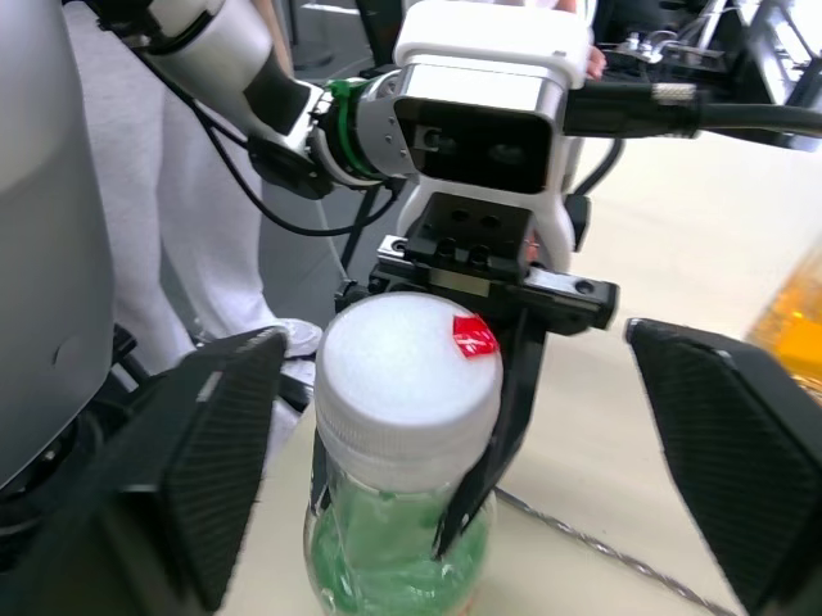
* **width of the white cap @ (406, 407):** 40 millimeters
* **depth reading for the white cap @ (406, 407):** 102 millimeters
